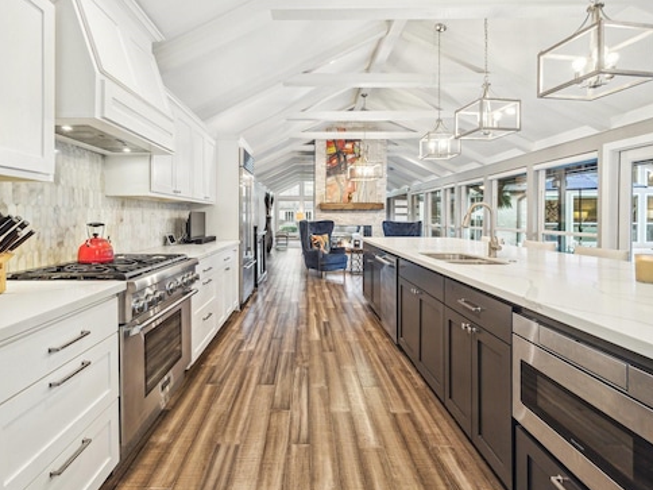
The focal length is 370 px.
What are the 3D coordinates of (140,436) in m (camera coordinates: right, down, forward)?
(-0.97, 0.99, 1.89)

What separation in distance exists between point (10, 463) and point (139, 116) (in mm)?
1695

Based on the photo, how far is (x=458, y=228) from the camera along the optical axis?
9359mm

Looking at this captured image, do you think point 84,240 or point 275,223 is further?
point 275,223

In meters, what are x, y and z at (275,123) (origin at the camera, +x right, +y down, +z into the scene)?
(-0.91, -2.13, 6.36)

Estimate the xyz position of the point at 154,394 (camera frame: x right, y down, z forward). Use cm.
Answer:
(-95, 82, 199)

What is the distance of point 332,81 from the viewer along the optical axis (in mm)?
4893

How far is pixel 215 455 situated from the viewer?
183cm

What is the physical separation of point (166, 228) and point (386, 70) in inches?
211

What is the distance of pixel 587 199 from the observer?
5465 millimetres

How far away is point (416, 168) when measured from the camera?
1129 centimetres

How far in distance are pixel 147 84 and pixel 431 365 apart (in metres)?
2.57

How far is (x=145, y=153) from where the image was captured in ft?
8.42

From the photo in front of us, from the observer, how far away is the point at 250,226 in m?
5.41

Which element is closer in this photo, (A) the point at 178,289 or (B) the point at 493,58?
(A) the point at 178,289

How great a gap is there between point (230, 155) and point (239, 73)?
1328 millimetres

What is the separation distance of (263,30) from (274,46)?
15.6 inches

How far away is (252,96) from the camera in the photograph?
428cm

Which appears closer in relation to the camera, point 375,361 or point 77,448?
point 77,448

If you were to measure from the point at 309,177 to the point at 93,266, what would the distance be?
48.3ft

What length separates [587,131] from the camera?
5122mm

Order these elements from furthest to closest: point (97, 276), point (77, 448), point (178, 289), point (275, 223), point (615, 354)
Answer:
point (275, 223)
point (178, 289)
point (97, 276)
point (77, 448)
point (615, 354)

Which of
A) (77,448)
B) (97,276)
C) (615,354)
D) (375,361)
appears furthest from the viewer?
(375,361)
